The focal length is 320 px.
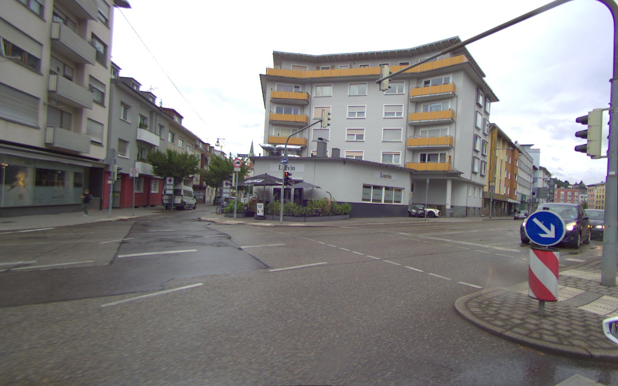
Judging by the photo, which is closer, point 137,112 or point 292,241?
point 292,241

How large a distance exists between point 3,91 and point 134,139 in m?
14.2

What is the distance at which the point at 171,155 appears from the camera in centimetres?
2989

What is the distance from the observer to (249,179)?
874 inches

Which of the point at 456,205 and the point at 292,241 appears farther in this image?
the point at 456,205

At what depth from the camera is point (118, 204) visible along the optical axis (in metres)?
28.5

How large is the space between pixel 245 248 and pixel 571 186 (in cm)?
738

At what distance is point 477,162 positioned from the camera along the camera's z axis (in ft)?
137

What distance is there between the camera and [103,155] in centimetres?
2427

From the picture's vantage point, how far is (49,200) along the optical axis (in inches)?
758

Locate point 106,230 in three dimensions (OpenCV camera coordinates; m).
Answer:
(-8.38, 1.37, 12.96)

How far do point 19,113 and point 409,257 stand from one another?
20.1 meters

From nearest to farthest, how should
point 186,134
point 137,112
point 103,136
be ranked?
point 103,136, point 137,112, point 186,134

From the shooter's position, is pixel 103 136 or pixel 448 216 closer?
pixel 103 136

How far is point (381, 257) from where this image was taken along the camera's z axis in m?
8.34

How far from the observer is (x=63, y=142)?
61.6 ft

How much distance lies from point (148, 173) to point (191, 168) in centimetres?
483

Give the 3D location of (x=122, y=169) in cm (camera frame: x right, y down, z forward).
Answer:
(-1635, -215, 2748)

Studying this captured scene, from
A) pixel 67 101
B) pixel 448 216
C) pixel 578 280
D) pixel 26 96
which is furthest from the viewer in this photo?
pixel 448 216

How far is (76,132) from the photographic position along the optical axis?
19.9 m

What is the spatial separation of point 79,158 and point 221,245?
1339 cm

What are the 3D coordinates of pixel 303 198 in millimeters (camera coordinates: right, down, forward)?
(-632, 226, 24359)

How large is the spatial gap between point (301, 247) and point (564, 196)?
682 cm
